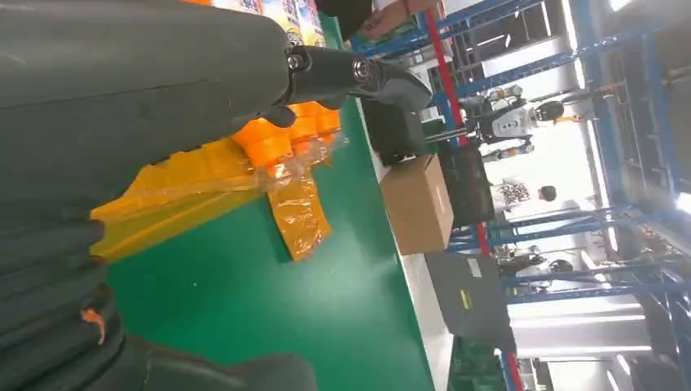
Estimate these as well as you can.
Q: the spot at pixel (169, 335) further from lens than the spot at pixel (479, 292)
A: No.
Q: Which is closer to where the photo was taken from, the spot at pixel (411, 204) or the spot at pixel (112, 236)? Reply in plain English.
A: The nearer one is the spot at pixel (112, 236).
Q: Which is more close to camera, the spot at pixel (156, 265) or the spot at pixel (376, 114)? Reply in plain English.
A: The spot at pixel (156, 265), it seems.
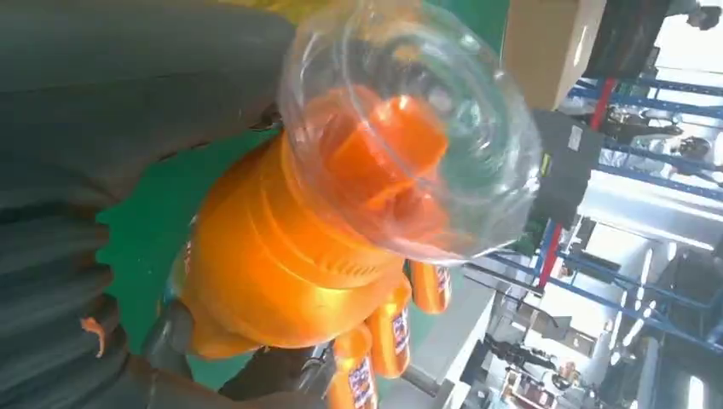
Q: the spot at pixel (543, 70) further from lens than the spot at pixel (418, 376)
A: No.
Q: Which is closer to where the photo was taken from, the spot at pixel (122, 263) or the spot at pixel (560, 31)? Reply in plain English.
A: The nearer one is the spot at pixel (122, 263).
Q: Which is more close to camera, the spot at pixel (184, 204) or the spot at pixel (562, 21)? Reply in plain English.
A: The spot at pixel (184, 204), it seems.
